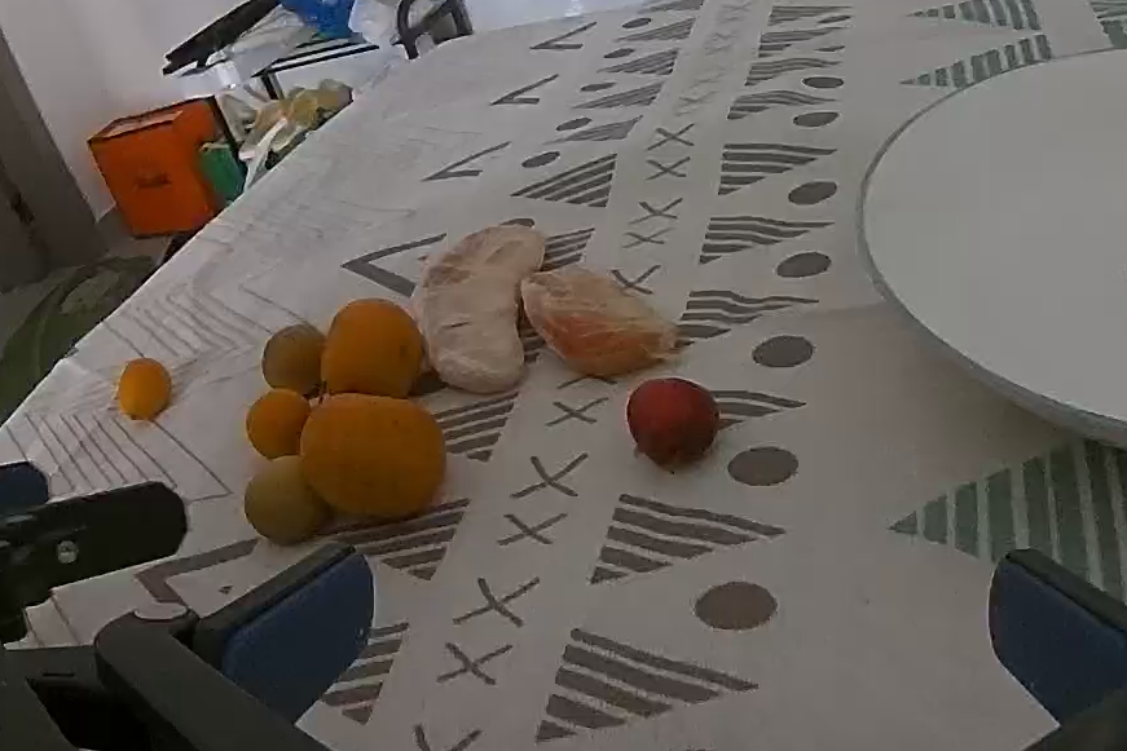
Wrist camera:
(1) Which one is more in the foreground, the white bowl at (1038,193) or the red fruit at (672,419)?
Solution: the red fruit
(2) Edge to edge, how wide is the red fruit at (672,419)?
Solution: 2.5 centimeters
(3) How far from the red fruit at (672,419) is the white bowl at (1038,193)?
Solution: 14.8 centimeters
